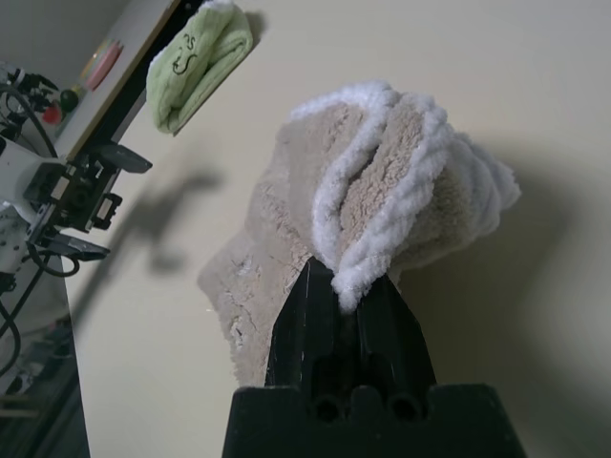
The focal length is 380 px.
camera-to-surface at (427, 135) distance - 10.4 centimetres
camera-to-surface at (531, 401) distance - 12.1 centimetres
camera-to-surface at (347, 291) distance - 9.7 centimetres
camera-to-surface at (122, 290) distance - 37.0 centimetres
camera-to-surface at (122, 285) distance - 37.5 centimetres
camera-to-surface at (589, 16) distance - 17.4 centimetres
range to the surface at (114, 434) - 26.5 centimetres
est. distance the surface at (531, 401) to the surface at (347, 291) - 7.8 centimetres
